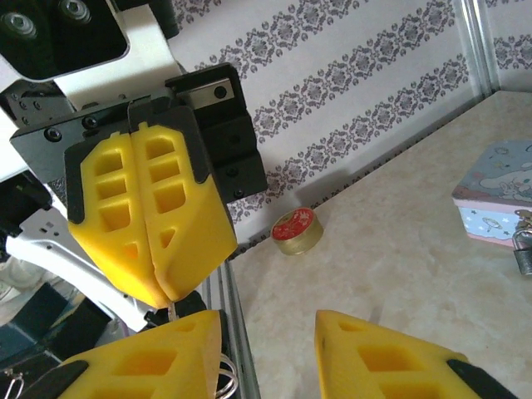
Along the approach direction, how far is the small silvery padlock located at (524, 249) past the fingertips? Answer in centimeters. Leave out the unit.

24.1

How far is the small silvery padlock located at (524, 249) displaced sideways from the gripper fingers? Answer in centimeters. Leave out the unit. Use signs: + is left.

-29.7

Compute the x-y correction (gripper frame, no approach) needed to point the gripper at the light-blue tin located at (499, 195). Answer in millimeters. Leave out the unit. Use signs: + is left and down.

-281, 89

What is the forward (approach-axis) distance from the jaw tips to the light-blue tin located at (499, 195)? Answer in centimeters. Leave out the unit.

28.4

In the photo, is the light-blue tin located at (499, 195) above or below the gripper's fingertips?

above

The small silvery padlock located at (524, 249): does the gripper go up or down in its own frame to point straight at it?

down

